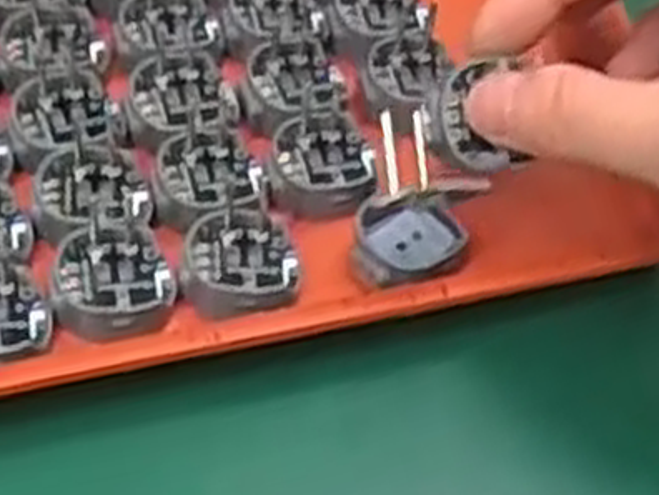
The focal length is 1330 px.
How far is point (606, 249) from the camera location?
328 millimetres

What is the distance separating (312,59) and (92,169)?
0.07 meters

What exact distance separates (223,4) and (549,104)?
0.396ft

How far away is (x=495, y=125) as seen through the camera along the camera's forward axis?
0.30 metres

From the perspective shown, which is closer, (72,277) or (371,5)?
(72,277)

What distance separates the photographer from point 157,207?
1.072 feet

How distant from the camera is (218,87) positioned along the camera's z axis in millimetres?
351

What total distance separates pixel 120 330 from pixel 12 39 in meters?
0.10

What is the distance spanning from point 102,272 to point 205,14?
0.09m

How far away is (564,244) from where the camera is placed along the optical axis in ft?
1.09

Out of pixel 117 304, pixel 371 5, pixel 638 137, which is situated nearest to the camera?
pixel 638 137

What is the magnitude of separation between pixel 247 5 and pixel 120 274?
97 mm

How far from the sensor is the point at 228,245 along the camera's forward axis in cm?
32.0

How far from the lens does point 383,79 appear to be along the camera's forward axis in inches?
14.06

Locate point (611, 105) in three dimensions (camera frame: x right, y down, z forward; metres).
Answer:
(0.057, -0.029, 0.272)

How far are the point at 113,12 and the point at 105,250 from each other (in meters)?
0.08

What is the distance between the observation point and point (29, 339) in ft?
0.98

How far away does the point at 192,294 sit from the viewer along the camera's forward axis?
31.3 centimetres

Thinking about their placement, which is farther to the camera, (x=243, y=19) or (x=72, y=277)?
(x=243, y=19)

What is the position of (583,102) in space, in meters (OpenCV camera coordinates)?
(0.053, -0.030, 0.278)

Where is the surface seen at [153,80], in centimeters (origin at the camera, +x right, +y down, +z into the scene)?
(-4.6, -4.3, 35.0)

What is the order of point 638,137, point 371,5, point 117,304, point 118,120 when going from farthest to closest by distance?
1. point 371,5
2. point 118,120
3. point 117,304
4. point 638,137

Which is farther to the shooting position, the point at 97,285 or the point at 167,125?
the point at 167,125
